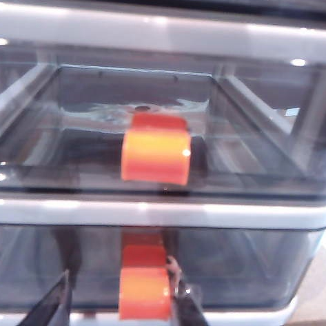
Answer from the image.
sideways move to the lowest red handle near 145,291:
7 millimetres to the right.
